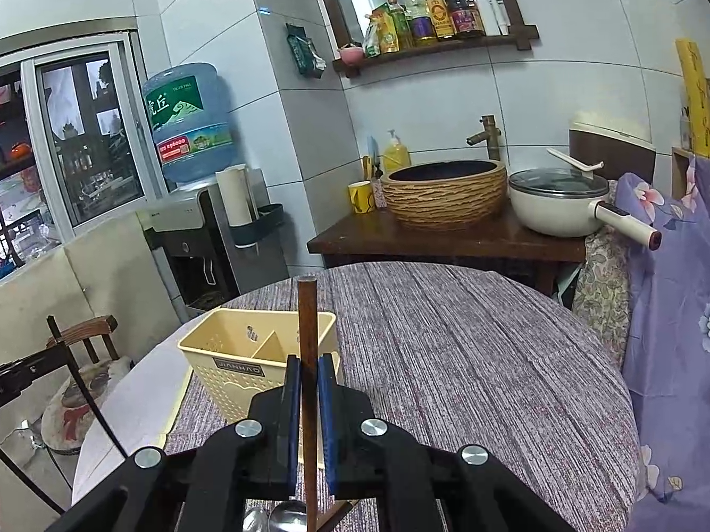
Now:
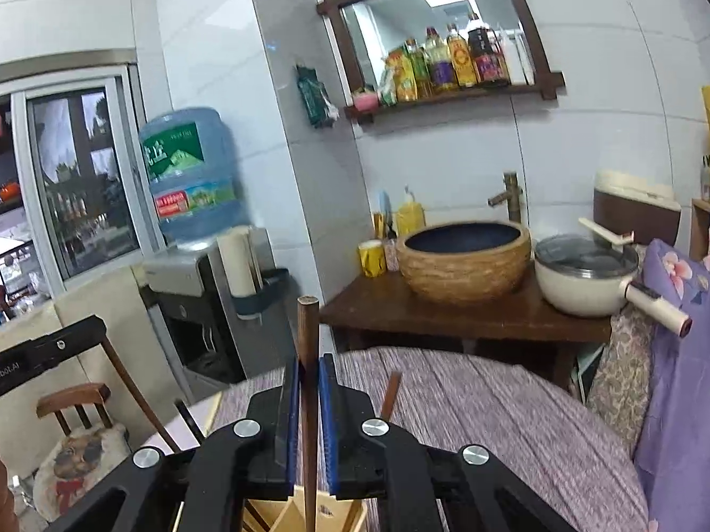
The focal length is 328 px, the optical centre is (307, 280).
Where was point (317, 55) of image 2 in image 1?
[305, 14]
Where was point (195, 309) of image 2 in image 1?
[196, 244]
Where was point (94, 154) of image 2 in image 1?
[99, 113]
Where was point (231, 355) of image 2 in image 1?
[230, 288]
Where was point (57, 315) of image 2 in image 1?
[67, 258]
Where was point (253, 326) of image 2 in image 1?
[251, 255]
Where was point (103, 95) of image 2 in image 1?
[106, 60]
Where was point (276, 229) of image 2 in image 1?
[271, 170]
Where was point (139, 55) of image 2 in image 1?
[139, 21]
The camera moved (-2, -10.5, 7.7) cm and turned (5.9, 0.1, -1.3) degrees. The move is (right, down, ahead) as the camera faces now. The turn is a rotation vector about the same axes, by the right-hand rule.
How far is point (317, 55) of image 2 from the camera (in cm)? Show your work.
In image 1: (305, 14)
Lens distortion: too large to triangulate
Depth ≈ 94.0 cm
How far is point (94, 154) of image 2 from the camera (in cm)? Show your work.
In image 1: (99, 113)
Lens distortion: too large to triangulate
Depth ≈ 89.8 cm
